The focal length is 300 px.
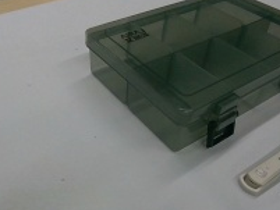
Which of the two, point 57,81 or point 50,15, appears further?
point 50,15

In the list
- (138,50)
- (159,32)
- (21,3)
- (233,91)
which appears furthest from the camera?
(21,3)

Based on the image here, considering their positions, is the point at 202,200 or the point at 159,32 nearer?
the point at 202,200

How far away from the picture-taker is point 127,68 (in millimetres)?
243

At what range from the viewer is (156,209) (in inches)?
7.79

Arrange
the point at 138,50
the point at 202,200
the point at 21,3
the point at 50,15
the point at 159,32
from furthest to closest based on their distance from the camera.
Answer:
the point at 21,3 → the point at 50,15 → the point at 159,32 → the point at 138,50 → the point at 202,200

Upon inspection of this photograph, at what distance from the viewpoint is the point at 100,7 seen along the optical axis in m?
0.42

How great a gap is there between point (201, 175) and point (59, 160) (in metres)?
0.10

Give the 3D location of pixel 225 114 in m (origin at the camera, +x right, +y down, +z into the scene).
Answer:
(0.061, 0.007, 0.225)

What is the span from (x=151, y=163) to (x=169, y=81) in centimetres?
6.3

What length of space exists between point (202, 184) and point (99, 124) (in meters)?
0.09

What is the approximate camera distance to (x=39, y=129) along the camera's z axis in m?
0.24

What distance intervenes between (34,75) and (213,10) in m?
0.21

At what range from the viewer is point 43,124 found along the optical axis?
244mm

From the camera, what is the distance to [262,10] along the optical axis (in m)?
0.34

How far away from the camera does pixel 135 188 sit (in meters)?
0.21

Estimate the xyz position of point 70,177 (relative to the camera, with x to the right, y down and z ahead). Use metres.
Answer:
(-0.050, 0.051, 0.210)

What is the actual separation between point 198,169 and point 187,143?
0.069 feet

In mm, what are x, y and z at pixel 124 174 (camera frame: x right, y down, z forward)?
(-11, 50, 216)

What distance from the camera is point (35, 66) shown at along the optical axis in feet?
1.00

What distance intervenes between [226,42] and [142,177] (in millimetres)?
166

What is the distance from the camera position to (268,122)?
271 millimetres

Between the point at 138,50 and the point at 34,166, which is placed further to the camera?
the point at 138,50
